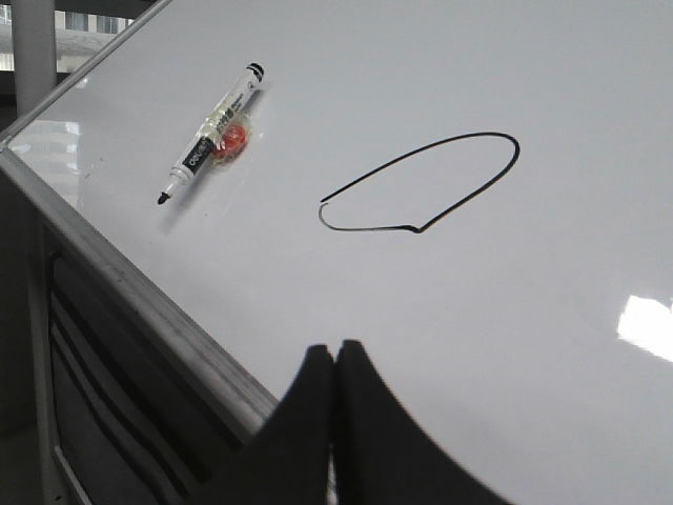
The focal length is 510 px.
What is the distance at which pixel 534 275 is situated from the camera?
256 mm

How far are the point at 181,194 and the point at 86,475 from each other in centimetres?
48.9

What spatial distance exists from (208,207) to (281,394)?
15.7 centimetres

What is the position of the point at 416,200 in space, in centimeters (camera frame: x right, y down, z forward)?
(4.5, -2.4, 30.6)

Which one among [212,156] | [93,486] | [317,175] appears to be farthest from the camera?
[93,486]

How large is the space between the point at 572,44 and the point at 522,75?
1.50 inches

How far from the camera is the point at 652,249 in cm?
24.3

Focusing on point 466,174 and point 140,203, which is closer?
point 466,174

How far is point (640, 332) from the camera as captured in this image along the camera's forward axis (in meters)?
0.226

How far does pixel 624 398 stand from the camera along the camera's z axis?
0.704 feet

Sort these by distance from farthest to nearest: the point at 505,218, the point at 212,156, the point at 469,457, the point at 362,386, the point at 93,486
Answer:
the point at 93,486, the point at 212,156, the point at 505,218, the point at 469,457, the point at 362,386

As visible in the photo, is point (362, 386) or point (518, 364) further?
point (518, 364)

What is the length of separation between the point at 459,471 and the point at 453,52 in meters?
0.352

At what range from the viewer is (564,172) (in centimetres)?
28.3

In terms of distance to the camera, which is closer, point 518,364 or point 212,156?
point 518,364

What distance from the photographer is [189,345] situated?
11.67 inches

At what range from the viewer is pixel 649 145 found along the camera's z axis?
0.275 meters

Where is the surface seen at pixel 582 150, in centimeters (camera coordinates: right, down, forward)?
(13.3, -5.0, 28.7)

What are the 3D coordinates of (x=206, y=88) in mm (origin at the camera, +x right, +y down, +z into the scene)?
(-118, -134, 456)

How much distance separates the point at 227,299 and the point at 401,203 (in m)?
0.120

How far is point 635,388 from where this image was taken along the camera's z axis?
8.46 inches

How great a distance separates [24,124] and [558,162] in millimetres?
511

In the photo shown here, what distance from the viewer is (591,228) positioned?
0.259 m
